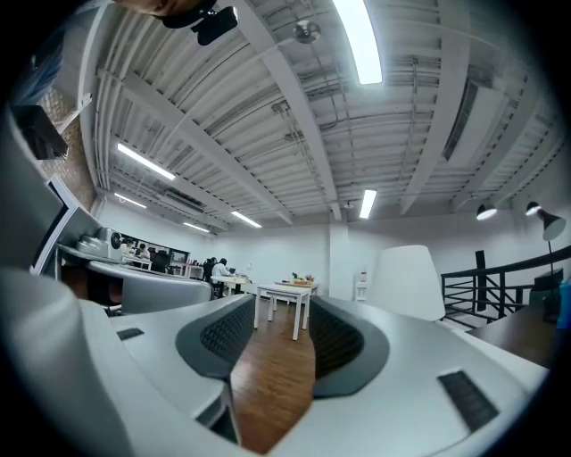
**Depth estimate for pixel (193,184), please. Answer in meters.**
3.14 metres

**What's the depth to pixel (302,169)? Answer in meters.**
2.54 metres

**what is distance of pixel (363,263) to the camera
Answer in meters.**
3.30 metres

**From the camera's point of view, is pixel (273,192) or pixel (261,338) farther away?**
Pixel (273,192)

